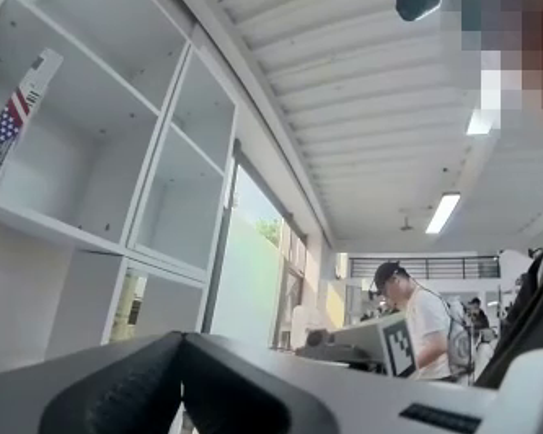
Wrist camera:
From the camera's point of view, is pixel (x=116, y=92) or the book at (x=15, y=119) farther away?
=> pixel (x=116, y=92)
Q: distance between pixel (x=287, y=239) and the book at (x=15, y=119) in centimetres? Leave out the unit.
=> 353.5
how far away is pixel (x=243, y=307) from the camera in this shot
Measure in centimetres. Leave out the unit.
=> 227.4
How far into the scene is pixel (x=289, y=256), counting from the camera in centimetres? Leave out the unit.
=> 368.6
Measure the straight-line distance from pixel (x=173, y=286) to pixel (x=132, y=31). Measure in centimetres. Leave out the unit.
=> 76.4
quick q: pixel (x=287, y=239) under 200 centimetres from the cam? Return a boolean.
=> False
